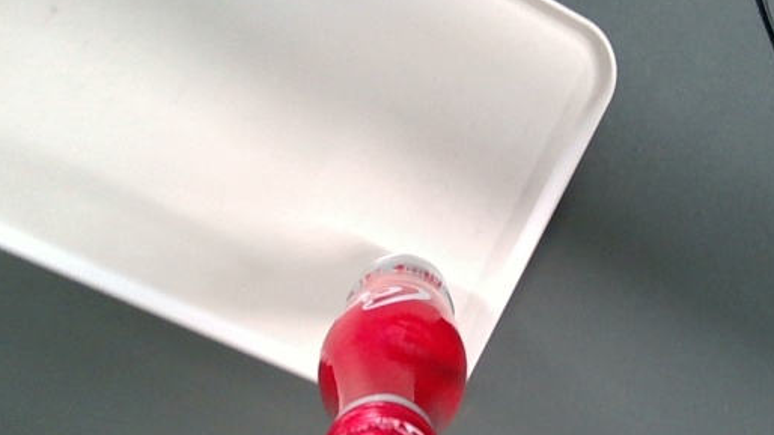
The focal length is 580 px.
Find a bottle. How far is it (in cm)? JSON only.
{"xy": [395, 355], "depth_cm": 16.5}
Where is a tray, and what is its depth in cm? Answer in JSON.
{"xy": [198, 116], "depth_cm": 33.2}
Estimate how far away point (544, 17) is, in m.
0.342
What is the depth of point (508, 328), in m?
0.374
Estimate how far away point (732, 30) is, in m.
0.355
